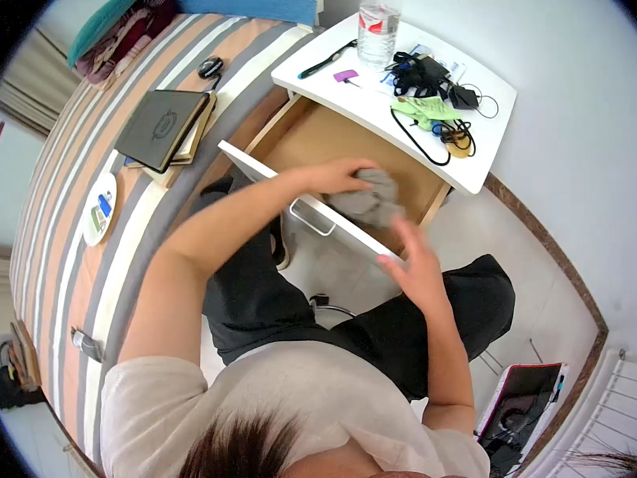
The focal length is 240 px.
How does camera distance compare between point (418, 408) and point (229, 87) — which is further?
point (229, 87)

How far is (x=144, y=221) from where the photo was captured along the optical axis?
1.501 ft

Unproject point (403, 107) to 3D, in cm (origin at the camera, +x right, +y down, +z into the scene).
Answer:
(14.7, -23.7, 37.0)

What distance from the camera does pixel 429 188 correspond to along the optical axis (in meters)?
0.502

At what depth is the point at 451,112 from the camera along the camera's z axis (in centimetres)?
36.6

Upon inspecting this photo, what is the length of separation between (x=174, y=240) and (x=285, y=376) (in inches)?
8.01

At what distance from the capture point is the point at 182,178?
18.27 inches

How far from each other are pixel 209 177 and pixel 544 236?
122.8 centimetres

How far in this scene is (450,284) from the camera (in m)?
0.387

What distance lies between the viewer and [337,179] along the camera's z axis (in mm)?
359

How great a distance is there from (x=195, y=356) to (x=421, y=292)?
31.2 cm

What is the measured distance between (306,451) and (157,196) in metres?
0.545

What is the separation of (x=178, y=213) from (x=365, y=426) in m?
0.527

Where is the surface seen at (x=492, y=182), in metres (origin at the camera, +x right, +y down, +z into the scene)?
(0.689, -0.233, 0.771)

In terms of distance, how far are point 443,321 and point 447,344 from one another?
39 millimetres

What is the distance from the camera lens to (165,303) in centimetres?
23.2

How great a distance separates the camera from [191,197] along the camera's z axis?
19.36 inches

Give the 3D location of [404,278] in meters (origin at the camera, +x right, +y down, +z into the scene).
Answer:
(0.124, 0.056, 0.332)

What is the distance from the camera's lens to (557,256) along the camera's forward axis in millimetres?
706

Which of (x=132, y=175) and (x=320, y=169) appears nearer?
(x=320, y=169)

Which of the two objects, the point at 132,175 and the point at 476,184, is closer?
the point at 476,184
